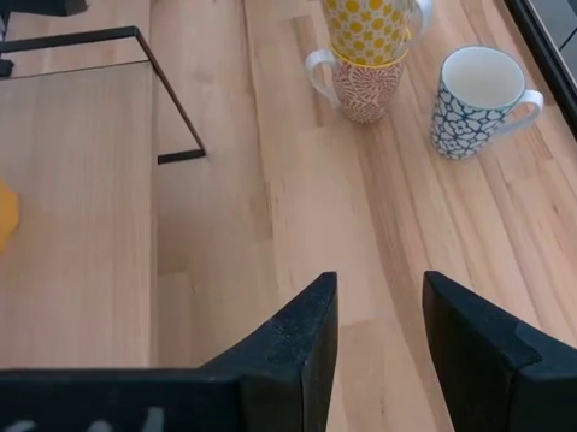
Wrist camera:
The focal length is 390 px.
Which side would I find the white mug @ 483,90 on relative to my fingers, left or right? right
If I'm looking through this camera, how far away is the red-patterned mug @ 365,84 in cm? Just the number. 42.3
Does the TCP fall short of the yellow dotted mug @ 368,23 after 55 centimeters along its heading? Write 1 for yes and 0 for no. 0
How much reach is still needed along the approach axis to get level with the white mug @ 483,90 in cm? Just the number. 34.3
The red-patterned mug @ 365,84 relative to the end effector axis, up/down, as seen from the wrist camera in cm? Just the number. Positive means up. 4.5
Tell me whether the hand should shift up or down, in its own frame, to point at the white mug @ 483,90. up
